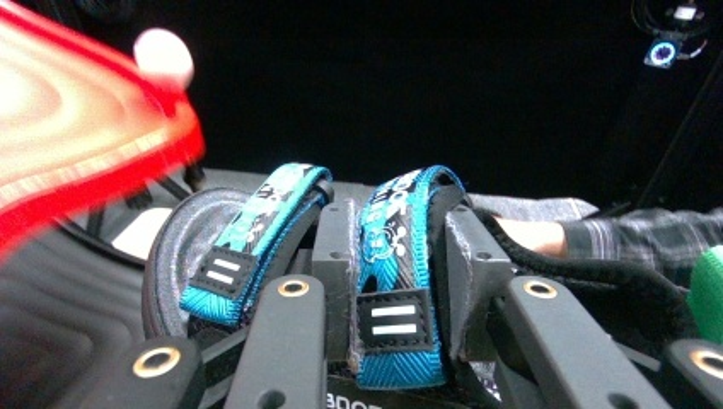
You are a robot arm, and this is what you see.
Please compute the straight-line distance between the surface at (x=295, y=75) and the surface at (x=38, y=149). Measure in cm. Digits only.
129
camera to the surface at (x=38, y=149) distance pls
Measure in cm. Digits only.
18
What's the distance to the surface at (x=682, y=19) from the camera position? Measure in cm. Digits only.
108
Next, the distance between the surface at (x=466, y=125) and the surface at (x=534, y=34). Measure in cm. Digits only.
37
Give me the range from the camera to the surface at (x=295, y=75). Measure in cm. Digits only.
138
what depth is the surface at (x=319, y=116) at
Measure in cm. Digits only.
147
Checking: how far is the surface at (x=466, y=125) from my camera right now? Measure in cm. Digits only.
141
How far away from the viewer does the surface at (x=534, y=34) sit? Measure in cm. Digits only.
120
